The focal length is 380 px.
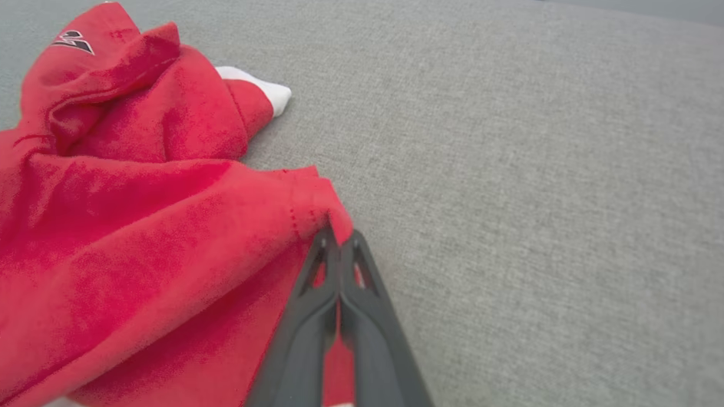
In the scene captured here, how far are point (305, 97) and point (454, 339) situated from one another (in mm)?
158

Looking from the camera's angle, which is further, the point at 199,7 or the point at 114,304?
the point at 199,7

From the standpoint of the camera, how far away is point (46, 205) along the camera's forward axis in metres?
0.135

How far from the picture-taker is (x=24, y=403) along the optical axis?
0.381 feet

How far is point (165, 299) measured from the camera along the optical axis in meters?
0.123

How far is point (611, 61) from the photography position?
228 millimetres

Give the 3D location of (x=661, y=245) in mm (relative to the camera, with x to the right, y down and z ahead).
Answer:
(121, 17, 154)

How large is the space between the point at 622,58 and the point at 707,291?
0.493 feet

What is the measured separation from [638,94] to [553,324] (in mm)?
146

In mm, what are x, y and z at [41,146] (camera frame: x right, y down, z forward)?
(-128, -23, 142)

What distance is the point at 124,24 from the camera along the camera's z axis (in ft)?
0.728

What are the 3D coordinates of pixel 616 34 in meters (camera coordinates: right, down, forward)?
(0.164, -0.109, 0.249)

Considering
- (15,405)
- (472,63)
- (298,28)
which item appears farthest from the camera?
(298,28)

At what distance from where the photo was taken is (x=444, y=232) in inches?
6.48

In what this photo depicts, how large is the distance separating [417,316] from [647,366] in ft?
0.263

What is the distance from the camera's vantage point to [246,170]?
14.3cm

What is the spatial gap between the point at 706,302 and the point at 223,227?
7.04 inches

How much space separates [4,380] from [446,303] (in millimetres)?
159

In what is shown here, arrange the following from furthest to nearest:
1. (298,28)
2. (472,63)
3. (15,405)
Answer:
(298,28) > (472,63) > (15,405)

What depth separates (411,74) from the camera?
0.752 ft

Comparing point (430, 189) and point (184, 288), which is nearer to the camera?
point (184, 288)

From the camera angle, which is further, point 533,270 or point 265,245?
point 533,270

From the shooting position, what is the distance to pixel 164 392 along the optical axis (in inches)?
5.03
